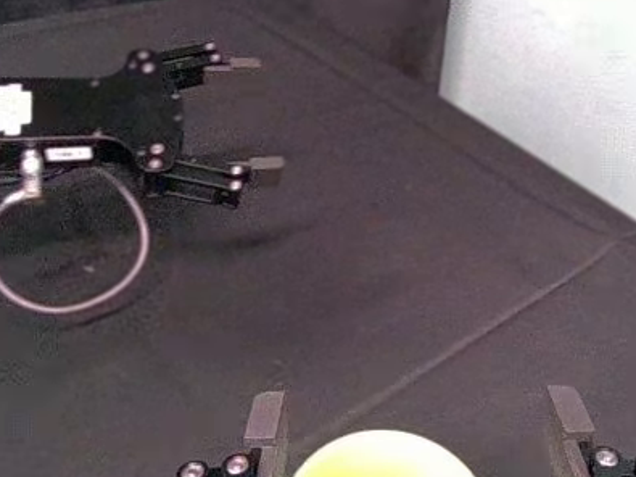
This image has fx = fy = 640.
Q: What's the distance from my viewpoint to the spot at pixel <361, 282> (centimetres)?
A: about 41.0 centimetres
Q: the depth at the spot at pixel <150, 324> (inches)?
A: about 15.0 inches
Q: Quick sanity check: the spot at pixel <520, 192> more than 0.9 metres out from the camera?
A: nope
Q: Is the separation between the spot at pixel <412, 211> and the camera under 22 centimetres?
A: nope
